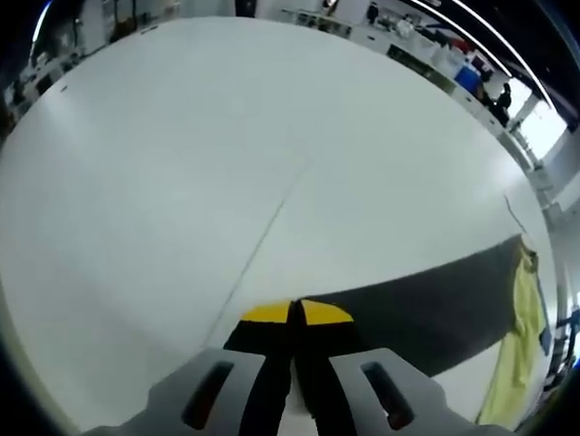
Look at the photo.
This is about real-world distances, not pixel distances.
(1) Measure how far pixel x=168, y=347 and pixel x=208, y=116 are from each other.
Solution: 217 mm
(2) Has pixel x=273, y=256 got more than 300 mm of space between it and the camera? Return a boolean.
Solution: false
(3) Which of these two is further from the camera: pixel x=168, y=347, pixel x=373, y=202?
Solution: pixel x=373, y=202
